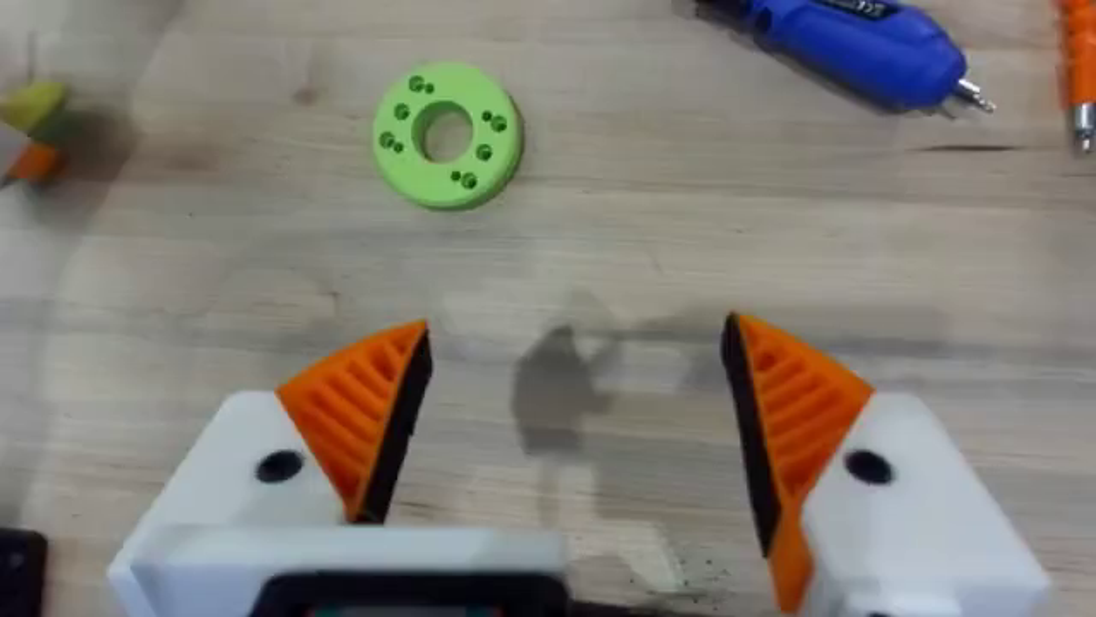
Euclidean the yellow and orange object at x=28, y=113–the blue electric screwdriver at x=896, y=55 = 52.1 cm
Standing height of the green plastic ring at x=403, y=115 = 2.1 cm
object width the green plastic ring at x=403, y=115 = 9.2 cm
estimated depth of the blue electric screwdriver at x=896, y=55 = 33.1 cm
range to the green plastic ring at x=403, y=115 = 38.7 cm
